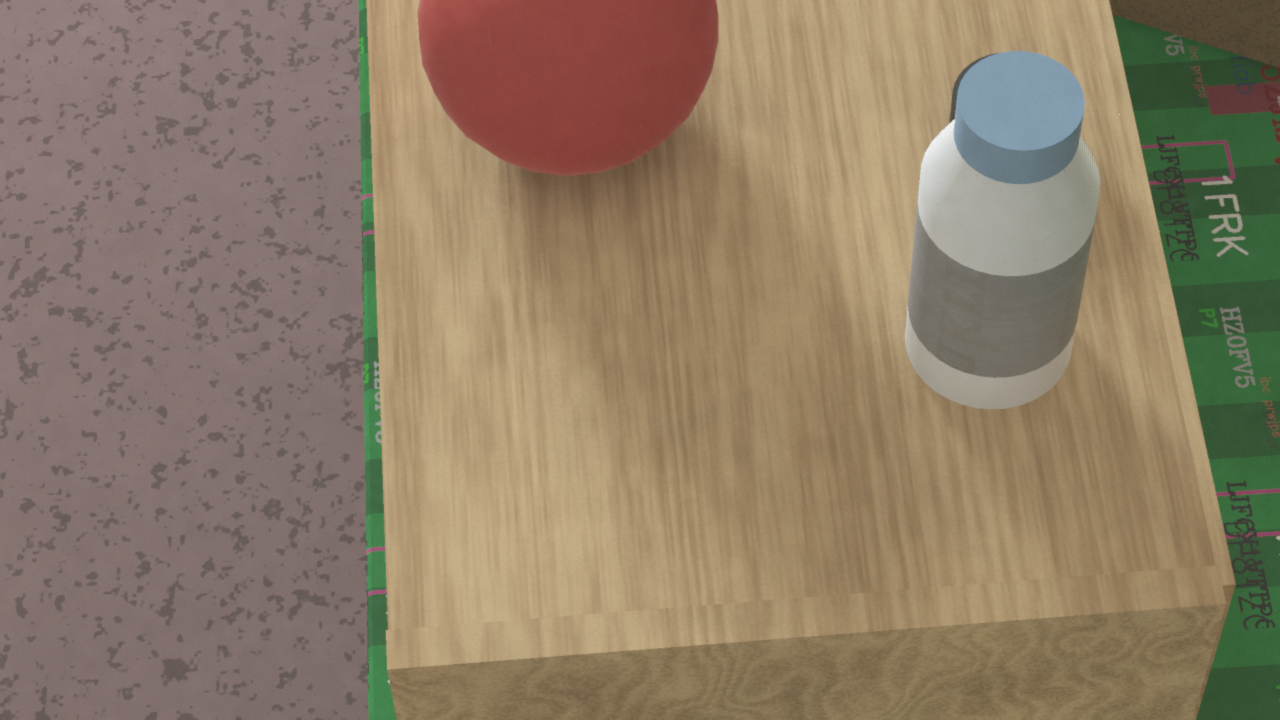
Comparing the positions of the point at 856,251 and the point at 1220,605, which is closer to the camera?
the point at 1220,605

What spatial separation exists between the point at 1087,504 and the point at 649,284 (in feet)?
0.431

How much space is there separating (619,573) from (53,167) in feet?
4.449

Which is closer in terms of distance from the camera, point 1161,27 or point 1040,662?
point 1040,662

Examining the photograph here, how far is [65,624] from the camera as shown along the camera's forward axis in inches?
72.19

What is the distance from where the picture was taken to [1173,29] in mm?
1189

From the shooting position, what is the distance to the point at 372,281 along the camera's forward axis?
113.4 cm

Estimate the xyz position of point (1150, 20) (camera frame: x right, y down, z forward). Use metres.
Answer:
(0.204, -0.136, 1.191)

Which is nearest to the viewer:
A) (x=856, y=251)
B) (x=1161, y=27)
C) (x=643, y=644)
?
(x=643, y=644)

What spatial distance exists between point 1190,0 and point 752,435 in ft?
1.547

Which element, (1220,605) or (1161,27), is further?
(1161,27)

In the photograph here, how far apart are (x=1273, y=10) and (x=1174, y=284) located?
0.393 ft

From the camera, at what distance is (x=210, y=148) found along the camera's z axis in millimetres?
2038

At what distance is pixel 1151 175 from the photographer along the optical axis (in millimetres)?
1155

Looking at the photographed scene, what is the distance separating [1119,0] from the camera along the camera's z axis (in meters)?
1.189

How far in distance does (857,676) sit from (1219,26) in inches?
19.75

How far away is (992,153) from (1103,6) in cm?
16.7

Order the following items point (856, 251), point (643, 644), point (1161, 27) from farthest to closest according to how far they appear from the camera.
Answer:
point (1161, 27) → point (856, 251) → point (643, 644)

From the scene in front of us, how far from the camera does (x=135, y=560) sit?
1.858 m

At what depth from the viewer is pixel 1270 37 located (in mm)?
1169

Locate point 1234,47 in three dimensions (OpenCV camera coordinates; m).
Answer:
(0.236, -0.124, 1.182)

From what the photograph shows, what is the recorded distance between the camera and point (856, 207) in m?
0.810

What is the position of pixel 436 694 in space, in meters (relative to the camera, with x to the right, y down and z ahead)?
(-0.051, 0.084, 0.746)
